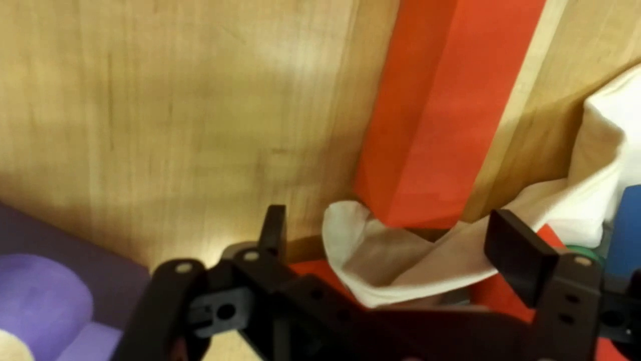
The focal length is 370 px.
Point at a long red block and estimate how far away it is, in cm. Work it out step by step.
Position in the image: (450, 120)
Endpoints: (381, 80), (498, 124)
Apparent size = sqrt((498 - 381)^2 + (124 - 80)^2) = 125 px
Real size ≈ 5.0 cm
Distance from the camera = focal length * real size / apparent size = 370 * 5.0 / 125 = 14.8 cm
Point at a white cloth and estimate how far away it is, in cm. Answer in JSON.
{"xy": [395, 255], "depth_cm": 17.8}
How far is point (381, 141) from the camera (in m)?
0.16
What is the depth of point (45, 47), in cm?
12.3
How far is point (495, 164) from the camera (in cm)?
20.4
